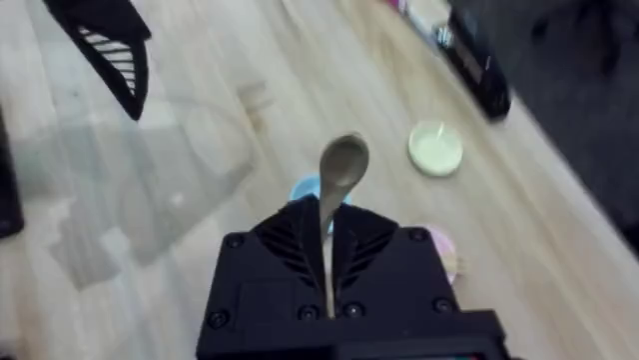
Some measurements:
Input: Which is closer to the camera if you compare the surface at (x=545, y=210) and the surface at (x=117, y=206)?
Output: surface at (x=117, y=206)
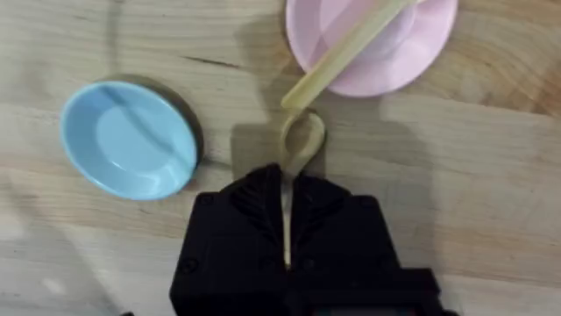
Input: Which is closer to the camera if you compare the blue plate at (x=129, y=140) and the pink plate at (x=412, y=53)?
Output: pink plate
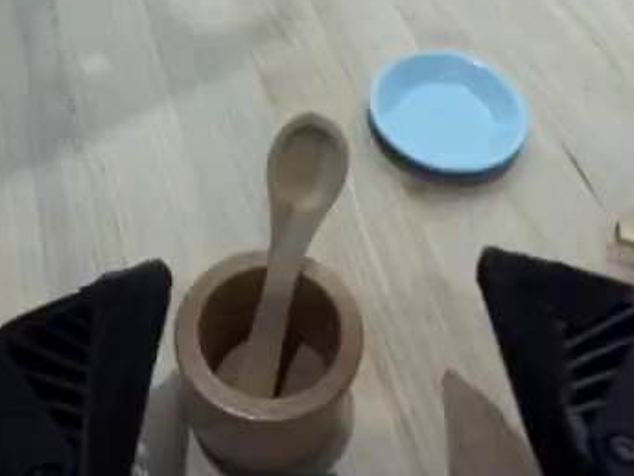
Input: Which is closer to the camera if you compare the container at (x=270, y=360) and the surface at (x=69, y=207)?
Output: container at (x=270, y=360)
